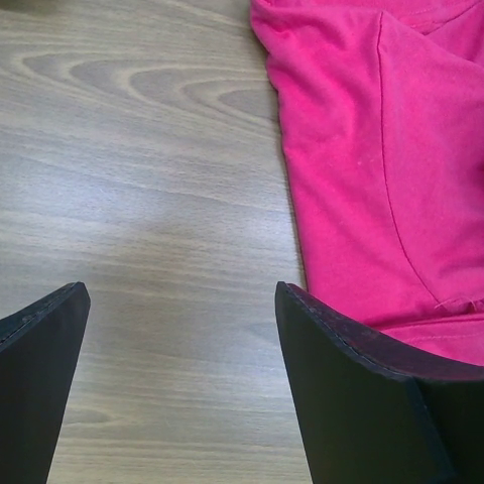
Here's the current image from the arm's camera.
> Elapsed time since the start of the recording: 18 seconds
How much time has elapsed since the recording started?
18 seconds
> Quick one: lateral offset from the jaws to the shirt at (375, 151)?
12.1 centimeters right, roughly.
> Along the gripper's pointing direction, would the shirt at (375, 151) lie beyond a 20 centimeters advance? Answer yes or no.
no
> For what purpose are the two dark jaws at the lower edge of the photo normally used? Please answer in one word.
Gripping
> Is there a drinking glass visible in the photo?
No, there is no drinking glass visible in the photo.
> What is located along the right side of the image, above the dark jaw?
A piece of pink fabric
